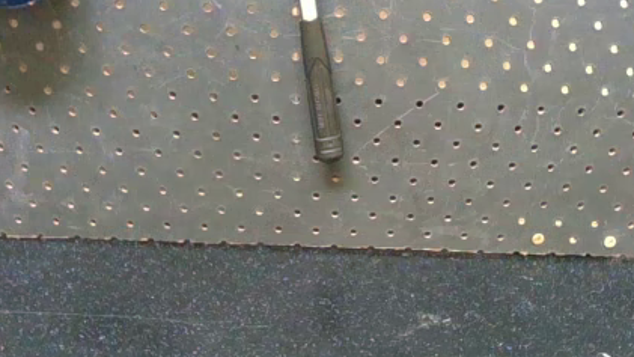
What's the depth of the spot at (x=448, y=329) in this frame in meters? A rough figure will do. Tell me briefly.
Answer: About 0.28 metres.
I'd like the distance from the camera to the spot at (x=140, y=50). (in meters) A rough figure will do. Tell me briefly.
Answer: Somewhere near 0.31 metres.
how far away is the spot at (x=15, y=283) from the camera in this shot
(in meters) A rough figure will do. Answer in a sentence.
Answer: It's 0.33 metres away.
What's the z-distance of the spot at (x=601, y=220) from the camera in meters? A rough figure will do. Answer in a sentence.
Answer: It's 0.32 metres away.
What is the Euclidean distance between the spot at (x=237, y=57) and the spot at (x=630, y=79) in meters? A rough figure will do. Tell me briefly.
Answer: ~0.24 metres
